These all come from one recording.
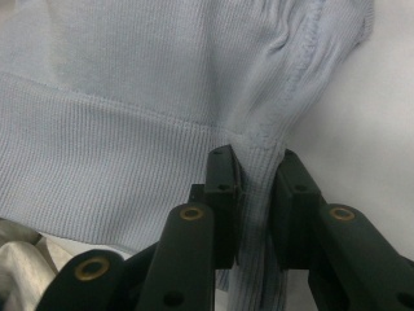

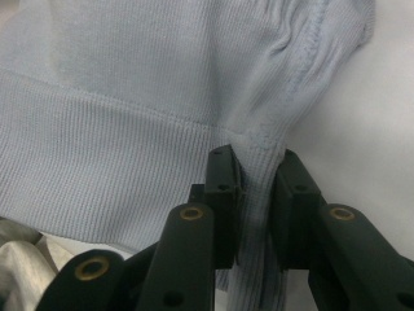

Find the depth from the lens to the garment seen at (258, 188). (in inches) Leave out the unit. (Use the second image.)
3.6

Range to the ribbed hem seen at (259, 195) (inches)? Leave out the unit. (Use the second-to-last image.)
3.5

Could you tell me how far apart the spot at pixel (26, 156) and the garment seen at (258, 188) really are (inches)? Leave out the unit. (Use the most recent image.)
4.4

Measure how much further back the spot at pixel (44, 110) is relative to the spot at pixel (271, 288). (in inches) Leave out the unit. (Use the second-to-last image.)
1.8

